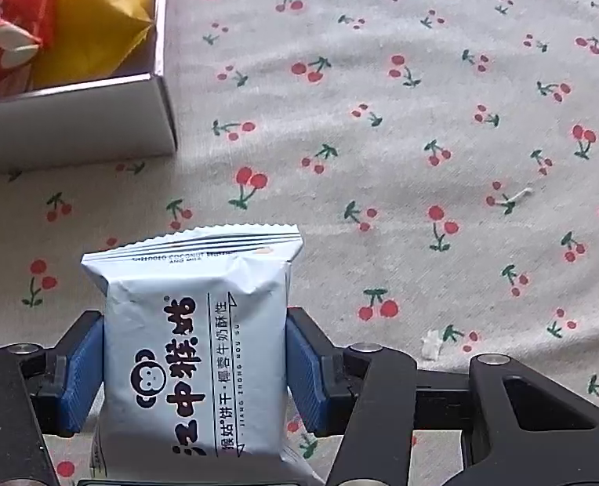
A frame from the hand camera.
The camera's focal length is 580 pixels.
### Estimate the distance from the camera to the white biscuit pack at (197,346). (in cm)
roughly 12.4 centimetres

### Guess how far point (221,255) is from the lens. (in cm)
roughly 13.3 centimetres

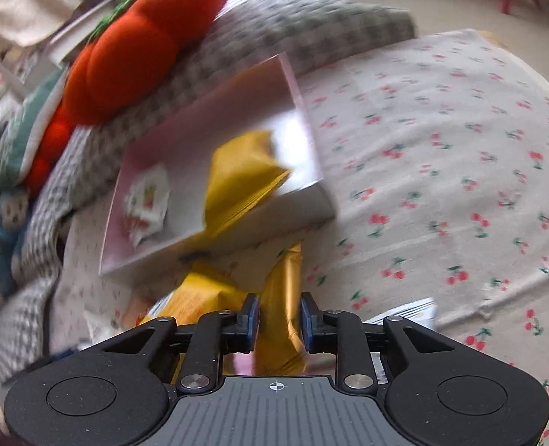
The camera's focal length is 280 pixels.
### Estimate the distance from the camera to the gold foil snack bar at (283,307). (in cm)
roughly 11.3 centimetres

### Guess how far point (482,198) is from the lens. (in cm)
roughly 15.0 centimetres

